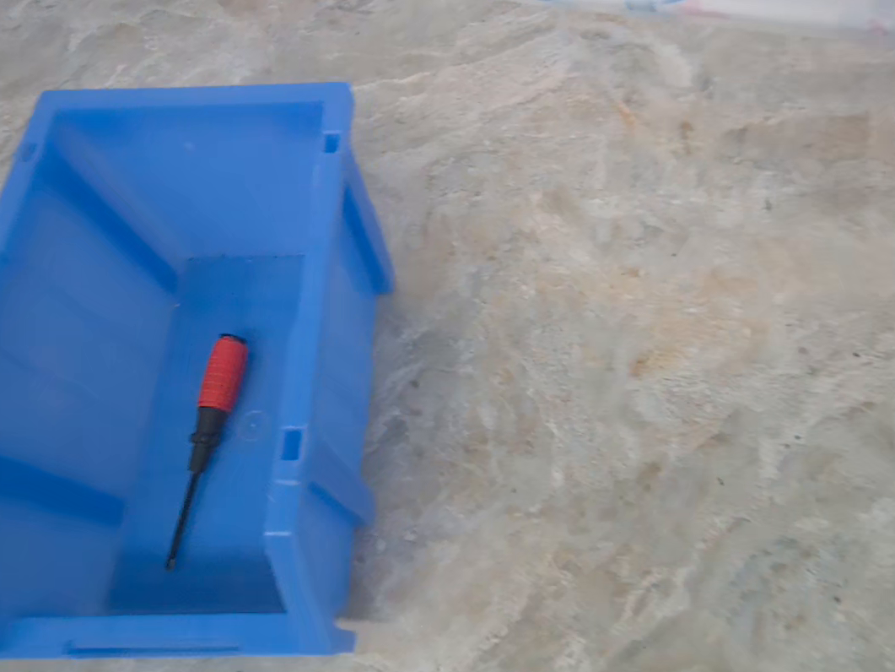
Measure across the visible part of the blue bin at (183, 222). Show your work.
Real size: about 24.4 cm
Edge pixels: (128, 90), (128, 655)
Size in pixels = 655 - 90 = 565 px
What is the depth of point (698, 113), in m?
0.415
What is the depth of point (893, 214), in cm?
38.1
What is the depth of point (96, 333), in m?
0.295
